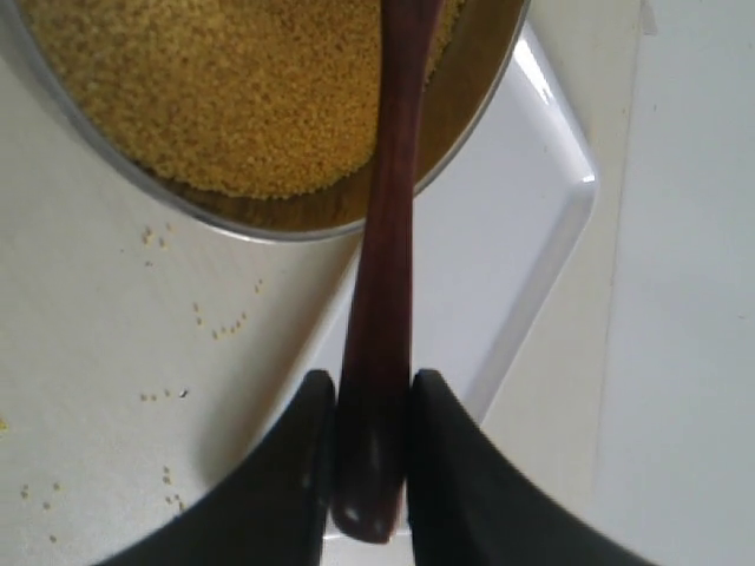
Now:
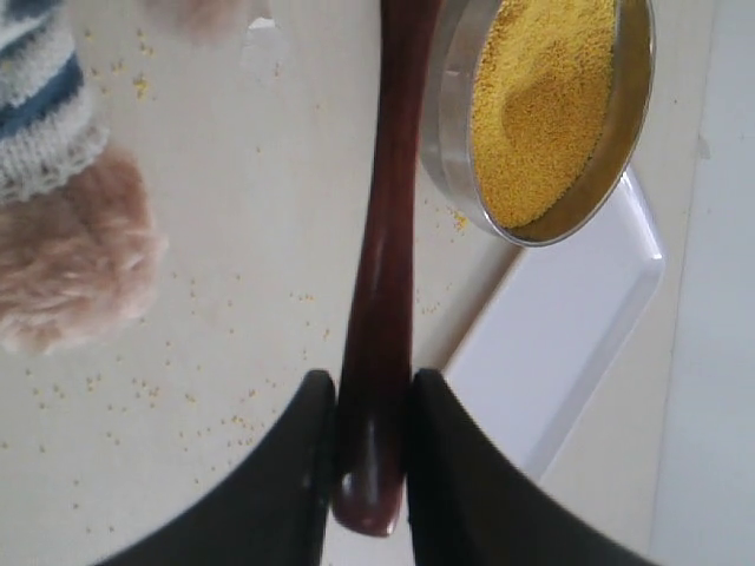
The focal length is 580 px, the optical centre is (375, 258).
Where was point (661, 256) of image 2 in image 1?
[594, 177]
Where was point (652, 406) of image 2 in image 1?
[589, 345]
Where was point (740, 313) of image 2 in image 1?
[692, 235]
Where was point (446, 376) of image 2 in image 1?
[275, 417]
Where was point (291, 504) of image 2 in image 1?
on the gripper
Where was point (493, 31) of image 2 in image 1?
out of view
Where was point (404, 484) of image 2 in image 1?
on the gripper
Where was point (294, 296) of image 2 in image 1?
out of view
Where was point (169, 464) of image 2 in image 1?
out of view
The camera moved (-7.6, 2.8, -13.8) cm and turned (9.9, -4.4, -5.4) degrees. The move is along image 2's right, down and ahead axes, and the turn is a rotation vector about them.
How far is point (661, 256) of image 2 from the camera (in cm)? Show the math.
Same point in image 1: (594, 177)
Lens distortion: small
With the camera's turn undone = (594, 177) rotated by (-9.9, 4.4, 5.4) degrees = (647, 300)
Disparity in y = 300 − 256 = 44 px
Pixels from centre = 300 − 258 = 42 px
Depth = (focal length × move down − pixels from centre × move ahead) ÷ disparity = (580 × 2.8 − 42 × (-13.8)) ÷ 44 = (1624 − (-579.6)) ÷ 44 = 2203.6 ÷ 44 = 50.1 cm
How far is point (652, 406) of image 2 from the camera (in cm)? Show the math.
Same point in image 1: (589, 345)
Lens distortion: small
With the camera's turn undone = (589, 345) rotated by (-9.9, 4.4, 5.4) degrees = (638, 480)
Disparity in y = 480 − 406 = 74 px
Pixels from centre = 480 − 258 = 222 px
Depth = (focal length × move down − pixels from centre × move ahead) ÷ disparity = (580 × 2.8 − 222 × (-13.8)) ÷ 74 = (1624 − (-3063.6)) ÷ 74 = 4687.6 ÷ 74 = 63.3 cm
